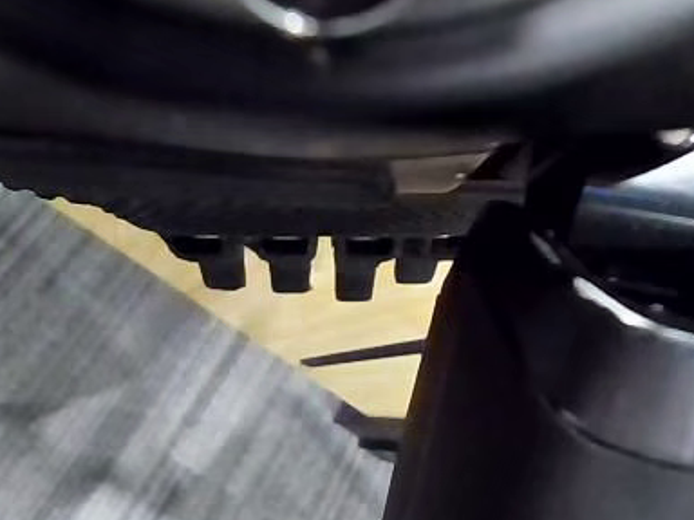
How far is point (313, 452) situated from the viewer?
2.232 ft

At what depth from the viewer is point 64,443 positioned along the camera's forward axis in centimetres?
54.1

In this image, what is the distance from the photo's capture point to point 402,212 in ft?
0.237

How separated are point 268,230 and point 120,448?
0.584 meters

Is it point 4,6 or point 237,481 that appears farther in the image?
point 237,481

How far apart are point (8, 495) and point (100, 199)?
1.932ft

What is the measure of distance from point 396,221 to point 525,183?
1.8 centimetres

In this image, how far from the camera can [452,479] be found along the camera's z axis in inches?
2.33

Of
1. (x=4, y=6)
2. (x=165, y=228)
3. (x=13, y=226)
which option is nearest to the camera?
(x=4, y=6)

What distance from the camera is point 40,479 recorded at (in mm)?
523

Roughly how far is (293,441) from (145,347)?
0.727 ft

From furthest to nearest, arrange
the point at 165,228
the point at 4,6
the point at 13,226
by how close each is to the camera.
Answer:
the point at 13,226 > the point at 165,228 > the point at 4,6

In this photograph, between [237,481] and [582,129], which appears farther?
[237,481]

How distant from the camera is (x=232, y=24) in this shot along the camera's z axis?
0.154 feet

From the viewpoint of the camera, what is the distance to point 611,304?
0.160 feet

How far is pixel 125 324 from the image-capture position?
1.957 feet

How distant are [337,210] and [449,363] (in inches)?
0.95

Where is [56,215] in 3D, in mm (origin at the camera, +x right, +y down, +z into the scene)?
(-312, -46, 581)

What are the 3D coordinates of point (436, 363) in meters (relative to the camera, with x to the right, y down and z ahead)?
(0.011, 0.013, 0.066)

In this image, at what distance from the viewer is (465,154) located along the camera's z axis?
0.057m

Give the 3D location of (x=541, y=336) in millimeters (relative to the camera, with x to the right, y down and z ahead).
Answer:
(18, 7, 52)

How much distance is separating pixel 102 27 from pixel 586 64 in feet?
0.132

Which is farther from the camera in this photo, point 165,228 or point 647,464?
point 165,228
